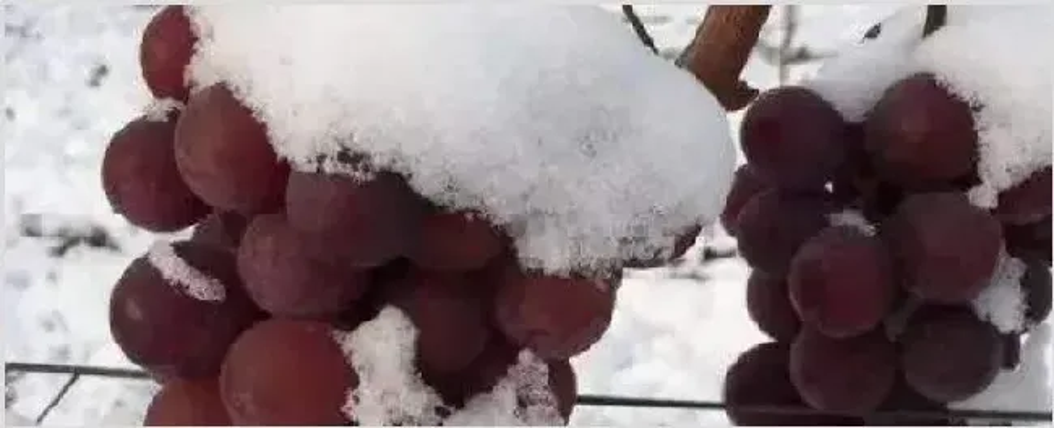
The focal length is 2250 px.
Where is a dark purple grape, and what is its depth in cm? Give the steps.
Location: (180, 310)
Endpoints: (119, 344), (237, 276)
Span in pixels = sqrt((237 - 119)**2 + (344 - 276)**2) = 136 px
Physical span ~ 2.3 cm
Depth = focal length * physical span / span in pixels = 2250 * 2.3 / 136 = 38.1 cm
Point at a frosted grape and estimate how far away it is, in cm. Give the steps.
Location: (227, 154)
Endpoints: (192, 96), (265, 211)
Span in pixels = sqrt((265 - 192)**2 + (211 - 96)**2) = 136 px
Physical span ~ 2.3 cm
Depth = focal length * physical span / span in pixels = 2250 * 2.3 / 136 = 38.1 cm
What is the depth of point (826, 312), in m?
0.403
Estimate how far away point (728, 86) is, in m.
0.433
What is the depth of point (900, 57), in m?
0.428
